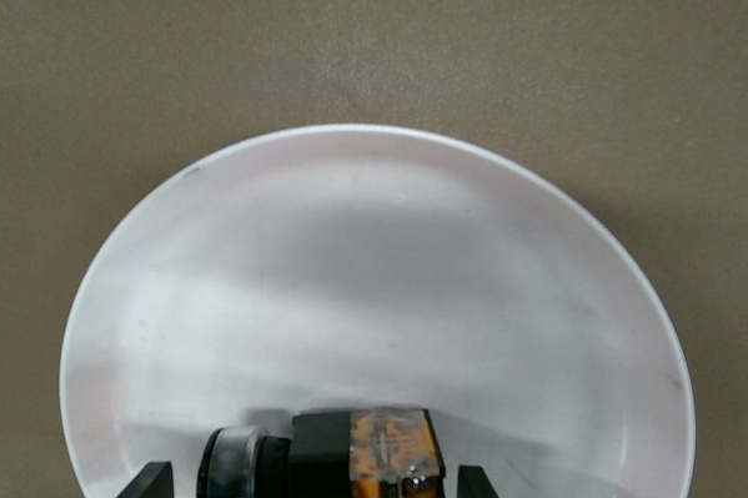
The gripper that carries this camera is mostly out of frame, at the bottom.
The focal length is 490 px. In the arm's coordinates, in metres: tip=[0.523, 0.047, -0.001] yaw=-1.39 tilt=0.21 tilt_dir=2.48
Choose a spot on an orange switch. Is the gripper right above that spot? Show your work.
Orange switch: pixel (335, 488)
Spot straight below the gripper: (319, 477)
Offset right in the image ≈ 0.012 m
Offset up in the image ≈ 0.020 m (measured parallel to the ground, though from here the point appears below the landing spot)
Image right, in the arm's axes = (cos(yaw), sin(yaw)) = (cos(-1.39), sin(-1.39)) = (0.180, -0.984)
Image up, in the arm's axes = (-sin(yaw), cos(yaw)) = (0.984, 0.180)
Move = offset right × image right + offset up × image up = 0.012 × (0.180, -0.984) + 0.020 × (0.984, 0.180) = (0.022, -0.008) m
Target = tip + move = (0.523, 0.047) + (0.022, -0.008) = (0.545, 0.039) m
Length of the move = √(0.022² + (-0.008)²) = 0.023 m
Lined up (within 0.02 m)? 0.023 ≥ 0.02, so no
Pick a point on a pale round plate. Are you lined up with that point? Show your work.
Pale round plate: pixel (361, 275)
Spot straight below the gripper: (319, 477)
Offset right in the image ≈ 0.014 m
Offset up in the image ≈ 0.070 m
Image right, in the arm's axes = (cos(yaw), sin(yaw)) = (cos(-1.39), sin(-1.39)) = (0.180, -0.984)
Image up, in the arm's axes = (-sin(yaw), cos(yaw)) = (0.984, 0.180)
Move = offset right × image right + offset up × image up = 0.014 × (0.180, -0.984) + 0.070 × (0.984, 0.180) = (0.071, -0.001) m
Target = tip + move = (0.523, 0.047) + (0.071, -0.001) = (0.594, 0.046) m
Length of the move = √(0.071² + (-0.001)²) = 0.071 m
Lined up (within 0.02 m)? 0.071 ≥ 0.02, so no
